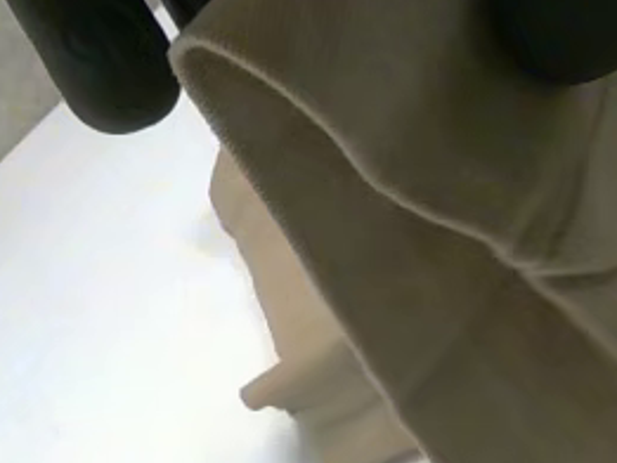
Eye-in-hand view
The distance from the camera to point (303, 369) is 39.5 cm.
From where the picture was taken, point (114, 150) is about 69.4 cm away.
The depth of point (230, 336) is 45.7 cm.
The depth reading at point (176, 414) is 44.2 cm.
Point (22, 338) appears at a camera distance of 58.0 cm.
